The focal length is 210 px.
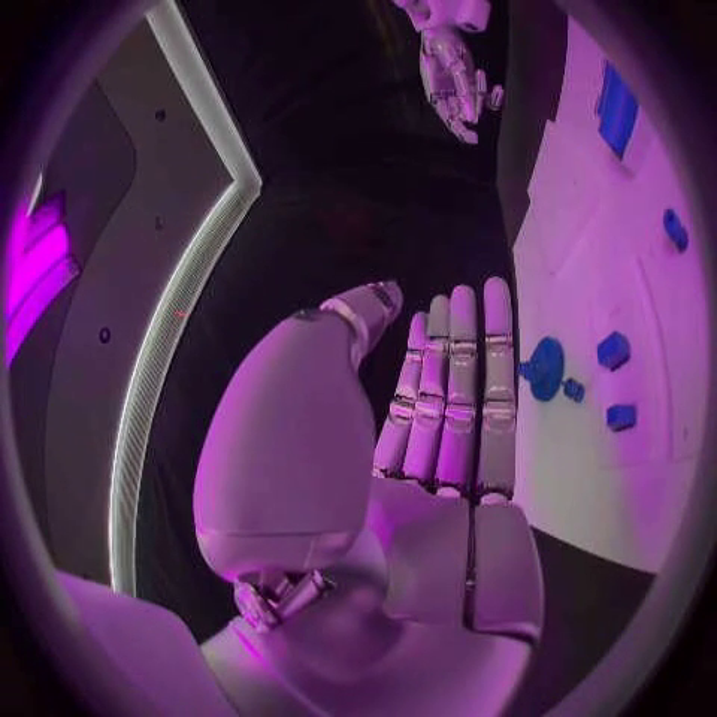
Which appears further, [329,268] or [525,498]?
[329,268]

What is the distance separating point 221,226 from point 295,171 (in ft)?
1.973

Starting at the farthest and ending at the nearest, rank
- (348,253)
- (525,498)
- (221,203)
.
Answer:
(221,203) → (348,253) → (525,498)

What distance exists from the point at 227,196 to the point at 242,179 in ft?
0.539

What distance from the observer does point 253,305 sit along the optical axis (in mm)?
877

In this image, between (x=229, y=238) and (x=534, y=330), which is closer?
(x=534, y=330)

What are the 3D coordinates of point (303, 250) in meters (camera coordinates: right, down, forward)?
(-0.265, -0.400, 0.875)

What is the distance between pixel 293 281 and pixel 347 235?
285 millimetres

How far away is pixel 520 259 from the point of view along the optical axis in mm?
279

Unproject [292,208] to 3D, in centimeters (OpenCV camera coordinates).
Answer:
(-40.0, -69.4, 101.9)

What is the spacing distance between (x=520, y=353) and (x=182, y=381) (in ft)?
4.701

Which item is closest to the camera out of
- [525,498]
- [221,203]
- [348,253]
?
[525,498]

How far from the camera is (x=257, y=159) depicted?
1.159 m

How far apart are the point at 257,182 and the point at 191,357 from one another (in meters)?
1.159

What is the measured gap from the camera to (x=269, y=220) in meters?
1.060

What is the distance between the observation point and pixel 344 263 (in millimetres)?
776

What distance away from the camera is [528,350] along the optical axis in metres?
0.239

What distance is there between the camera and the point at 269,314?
2.716ft

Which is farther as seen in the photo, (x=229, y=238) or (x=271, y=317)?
(x=229, y=238)

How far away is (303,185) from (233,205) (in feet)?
1.917

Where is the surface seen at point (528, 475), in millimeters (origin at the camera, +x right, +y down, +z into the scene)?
(207, 118, 180)

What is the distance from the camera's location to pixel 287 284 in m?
0.842

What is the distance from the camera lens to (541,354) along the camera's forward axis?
0.590ft
